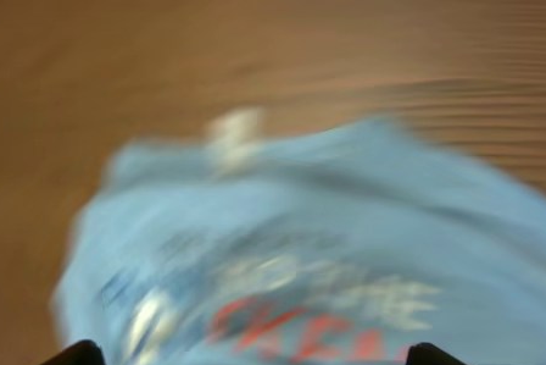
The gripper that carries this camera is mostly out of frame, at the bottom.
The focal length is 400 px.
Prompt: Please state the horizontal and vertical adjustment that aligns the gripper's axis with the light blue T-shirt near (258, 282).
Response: Right: 0.003 m; down: 0.123 m.

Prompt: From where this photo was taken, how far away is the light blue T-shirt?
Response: 0.345 m.

